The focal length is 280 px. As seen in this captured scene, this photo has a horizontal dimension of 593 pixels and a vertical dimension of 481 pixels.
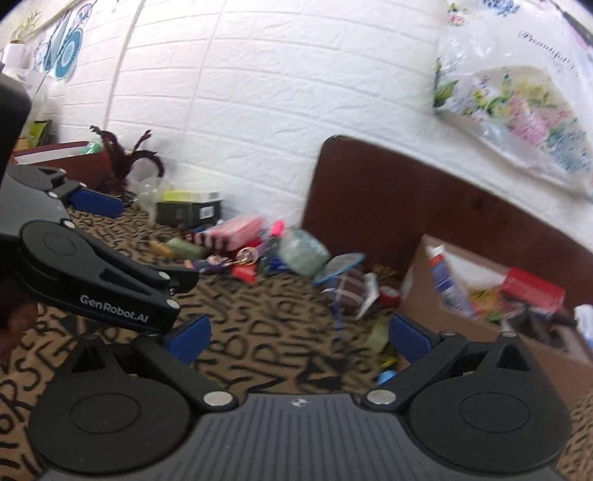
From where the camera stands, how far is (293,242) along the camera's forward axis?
0.453 meters

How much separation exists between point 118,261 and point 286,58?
50.8 cm

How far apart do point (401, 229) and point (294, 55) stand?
396 millimetres

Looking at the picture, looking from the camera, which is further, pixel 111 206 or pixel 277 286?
pixel 277 286

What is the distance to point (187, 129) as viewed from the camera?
21.19 inches

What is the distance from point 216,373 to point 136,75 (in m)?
0.747

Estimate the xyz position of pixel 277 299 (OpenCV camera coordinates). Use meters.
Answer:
(-0.034, 0.064, 0.381)

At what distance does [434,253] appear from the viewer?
1.136ft

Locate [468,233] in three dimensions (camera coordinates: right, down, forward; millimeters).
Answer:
(302, -36, 437)

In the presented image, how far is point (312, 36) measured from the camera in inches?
16.36

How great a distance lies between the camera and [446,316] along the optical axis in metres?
0.228

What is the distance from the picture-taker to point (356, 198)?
0.481 metres

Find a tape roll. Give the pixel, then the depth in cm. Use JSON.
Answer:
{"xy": [304, 252], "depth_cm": 44.9}

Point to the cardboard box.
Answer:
(537, 355)

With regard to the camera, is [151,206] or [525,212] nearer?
[525,212]

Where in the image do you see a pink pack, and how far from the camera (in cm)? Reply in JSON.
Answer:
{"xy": [234, 231], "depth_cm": 42.0}

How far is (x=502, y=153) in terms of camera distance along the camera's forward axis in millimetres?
384

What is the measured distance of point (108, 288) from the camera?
0.310ft

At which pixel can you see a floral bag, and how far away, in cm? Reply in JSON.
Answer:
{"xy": [519, 111], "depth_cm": 32.4}

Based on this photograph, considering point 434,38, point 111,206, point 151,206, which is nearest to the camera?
point 111,206

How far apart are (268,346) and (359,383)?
10.8cm
